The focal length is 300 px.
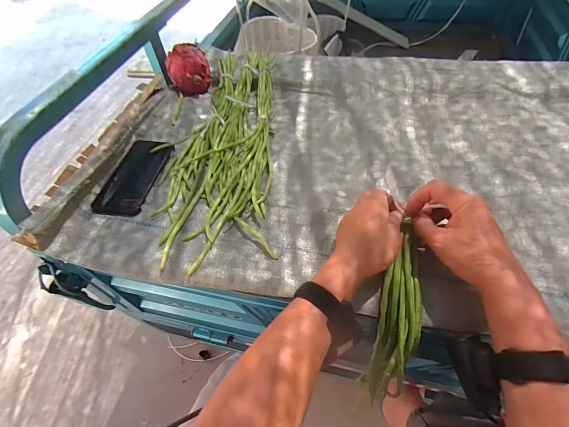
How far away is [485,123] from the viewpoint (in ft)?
1.897

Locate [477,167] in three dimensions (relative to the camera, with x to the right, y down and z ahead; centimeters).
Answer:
(32.6, -7.8, 50.3)

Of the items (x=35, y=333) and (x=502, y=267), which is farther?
(x=35, y=333)

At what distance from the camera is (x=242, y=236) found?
1.436ft

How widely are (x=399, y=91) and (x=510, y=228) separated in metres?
0.379

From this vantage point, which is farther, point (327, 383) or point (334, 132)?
point (327, 383)

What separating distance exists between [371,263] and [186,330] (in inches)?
20.51

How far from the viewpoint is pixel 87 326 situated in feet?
3.999

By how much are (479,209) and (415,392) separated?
1.549 ft

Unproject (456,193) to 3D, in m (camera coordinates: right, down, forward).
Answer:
(0.197, -0.023, 0.340)

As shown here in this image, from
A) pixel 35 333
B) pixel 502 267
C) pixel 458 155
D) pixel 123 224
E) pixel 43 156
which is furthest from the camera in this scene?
pixel 43 156

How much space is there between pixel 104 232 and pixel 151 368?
89.9cm

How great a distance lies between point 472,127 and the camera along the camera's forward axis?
1.879ft

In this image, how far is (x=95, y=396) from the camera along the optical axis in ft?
3.514

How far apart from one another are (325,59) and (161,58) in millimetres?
385

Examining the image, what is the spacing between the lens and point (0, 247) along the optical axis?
144.9 centimetres

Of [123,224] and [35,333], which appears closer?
[123,224]

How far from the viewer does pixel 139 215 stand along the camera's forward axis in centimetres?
47.7

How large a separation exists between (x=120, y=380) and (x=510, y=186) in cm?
132.8

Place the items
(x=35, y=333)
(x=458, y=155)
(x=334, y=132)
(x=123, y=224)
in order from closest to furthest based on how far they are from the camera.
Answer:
(x=123, y=224) → (x=458, y=155) → (x=334, y=132) → (x=35, y=333)

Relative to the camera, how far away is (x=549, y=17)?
39.87 inches

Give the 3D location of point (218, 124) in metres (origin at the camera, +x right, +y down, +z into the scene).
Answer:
(-0.133, -0.179, 0.595)

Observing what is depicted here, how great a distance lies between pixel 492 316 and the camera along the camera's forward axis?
0.298m
